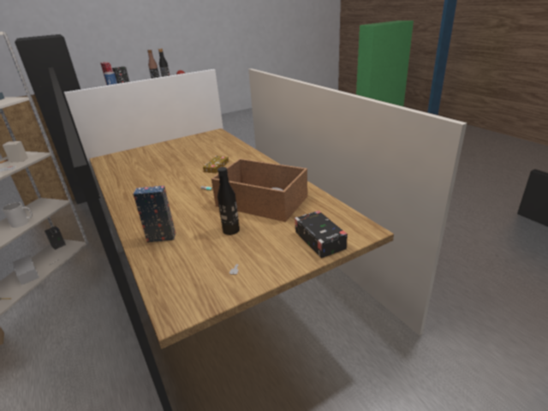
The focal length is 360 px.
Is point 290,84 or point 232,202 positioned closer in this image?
point 232,202

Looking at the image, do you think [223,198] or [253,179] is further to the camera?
[253,179]

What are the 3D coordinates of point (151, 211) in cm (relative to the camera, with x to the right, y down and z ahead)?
(-39.2, 2.0, 115.3)

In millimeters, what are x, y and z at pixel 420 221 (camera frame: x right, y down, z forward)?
(554, 60, 1364)

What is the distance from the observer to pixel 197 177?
5.362 ft

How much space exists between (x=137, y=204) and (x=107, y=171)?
2.451 ft

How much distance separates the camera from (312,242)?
1104 millimetres

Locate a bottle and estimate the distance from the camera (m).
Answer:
(227, 204), 1.158 m

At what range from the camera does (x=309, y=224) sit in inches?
44.82

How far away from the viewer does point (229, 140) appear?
2.04 m

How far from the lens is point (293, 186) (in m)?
1.27

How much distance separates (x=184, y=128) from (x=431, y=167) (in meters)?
1.42

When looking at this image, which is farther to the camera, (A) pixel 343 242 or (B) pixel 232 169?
(B) pixel 232 169

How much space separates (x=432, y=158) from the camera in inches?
48.49

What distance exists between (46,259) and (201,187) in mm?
1341

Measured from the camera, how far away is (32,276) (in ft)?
6.65

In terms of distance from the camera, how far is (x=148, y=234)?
1194 millimetres

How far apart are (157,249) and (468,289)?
149.9 cm

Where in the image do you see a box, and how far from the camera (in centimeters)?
(321,234), 109.0 centimeters
